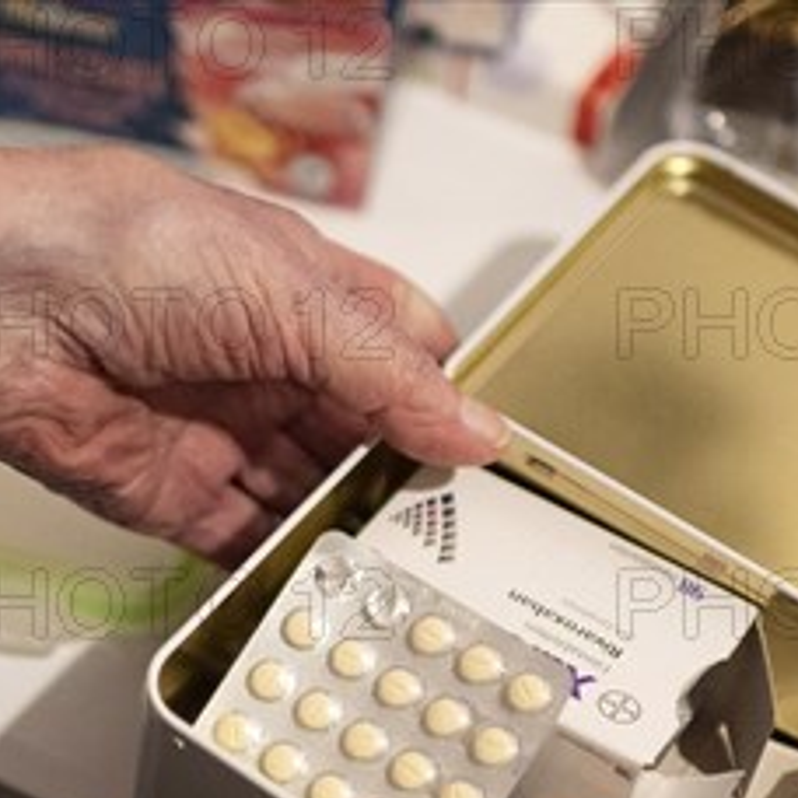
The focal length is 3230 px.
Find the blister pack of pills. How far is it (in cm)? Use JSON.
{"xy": [386, 708], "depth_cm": 59.8}
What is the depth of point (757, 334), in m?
0.649
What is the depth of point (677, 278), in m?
0.655
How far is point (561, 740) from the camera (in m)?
0.596
